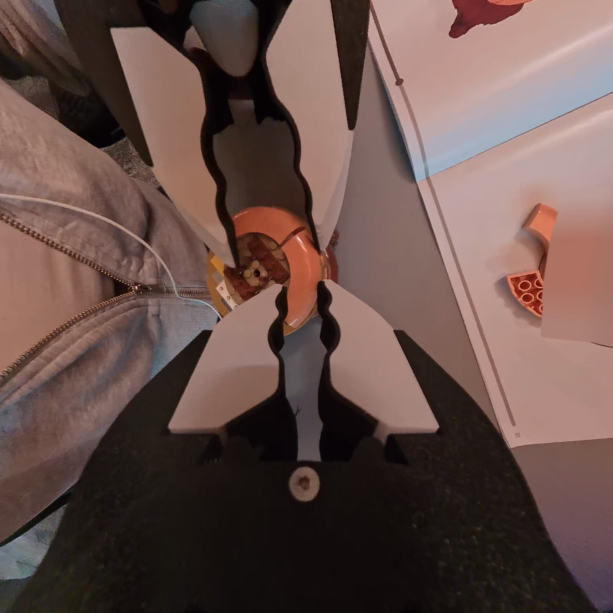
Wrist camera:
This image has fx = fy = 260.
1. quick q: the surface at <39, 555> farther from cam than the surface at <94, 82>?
yes
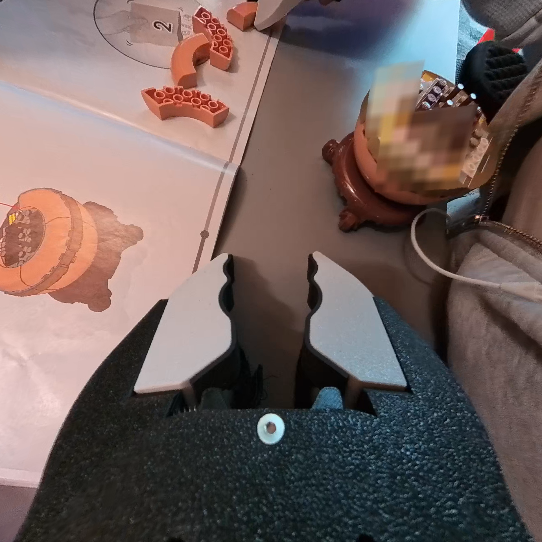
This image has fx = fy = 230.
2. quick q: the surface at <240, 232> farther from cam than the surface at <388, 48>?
no
